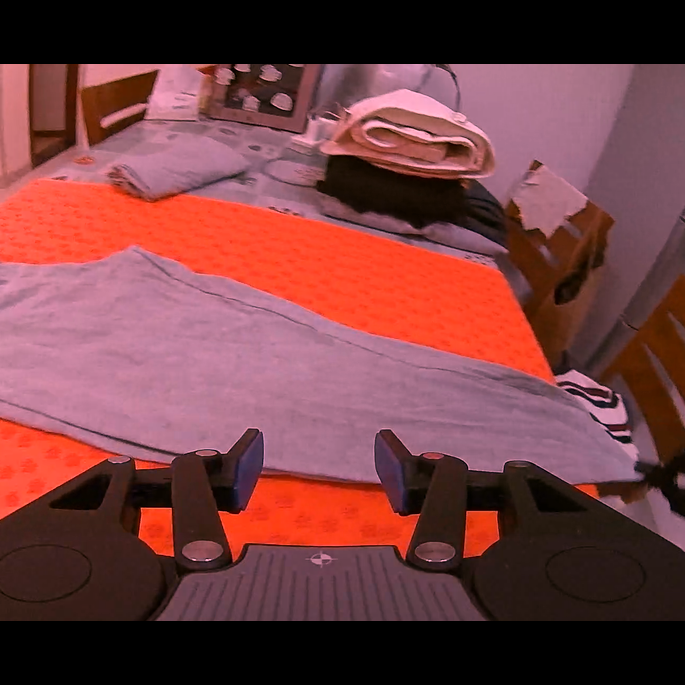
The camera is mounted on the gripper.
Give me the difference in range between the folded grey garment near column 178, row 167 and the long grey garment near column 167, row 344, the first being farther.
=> Taking the long grey garment near column 167, row 344 as the reference, the folded grey garment near column 178, row 167 is farther away by 22.2 centimetres.
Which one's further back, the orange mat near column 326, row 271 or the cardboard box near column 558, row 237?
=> Between the cardboard box near column 558, row 237 and the orange mat near column 326, row 271, the one that lies farther from the camera is the cardboard box.
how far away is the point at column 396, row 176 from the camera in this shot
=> The z-distance from the camera to the point at column 396, row 176 is 53.8 centimetres.
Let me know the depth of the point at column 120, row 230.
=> The distance between the camera and the point at column 120, row 230 comes out to 42.2 centimetres.
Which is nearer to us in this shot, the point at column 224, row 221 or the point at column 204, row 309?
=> In the depth comparison of the point at column 224, row 221 and the point at column 204, row 309, the closer one is the point at column 204, row 309.
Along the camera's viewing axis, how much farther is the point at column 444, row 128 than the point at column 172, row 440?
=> The depth offset of the point at column 444, row 128 relative to the point at column 172, row 440 is 23.1 centimetres.
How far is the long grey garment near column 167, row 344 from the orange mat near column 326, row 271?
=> The actual distance between the long grey garment near column 167, row 344 and the orange mat near column 326, row 271 is close to 21.7 centimetres.
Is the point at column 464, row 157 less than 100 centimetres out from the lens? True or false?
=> true
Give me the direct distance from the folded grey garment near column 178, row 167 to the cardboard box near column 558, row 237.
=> The direct distance between the folded grey garment near column 178, row 167 and the cardboard box near column 558, row 237 works out to 102.3 centimetres.
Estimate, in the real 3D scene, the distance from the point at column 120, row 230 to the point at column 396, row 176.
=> Measured in 3D, the distance from the point at column 120, row 230 to the point at column 396, row 176 is 38.7 centimetres.
